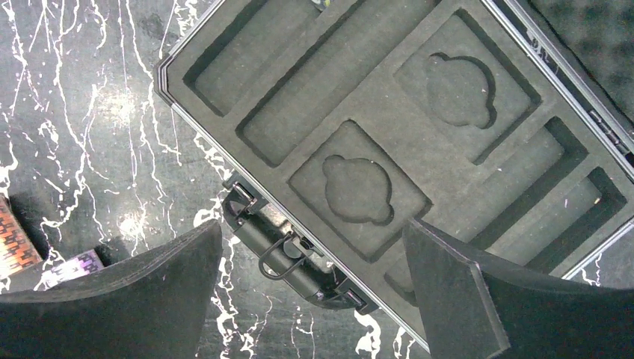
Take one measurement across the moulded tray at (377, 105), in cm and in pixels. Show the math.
True size ≈ 20.2 cm
Edge pixels: (303, 233), (503, 28)
Apparent size = √((503 - 303)² + (233 - 28)²) = 286 px
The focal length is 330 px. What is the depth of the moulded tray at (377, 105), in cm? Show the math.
Distance = focal length · true size / apparent size = 330 · 20.2 / 286 = 23.3 cm
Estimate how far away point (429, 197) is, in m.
0.239
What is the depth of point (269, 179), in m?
0.237
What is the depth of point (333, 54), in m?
0.243
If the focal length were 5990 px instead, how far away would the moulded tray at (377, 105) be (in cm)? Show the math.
Distance = focal length · true size / apparent size = 5990 · 20.2 / 286 = 423.1 cm
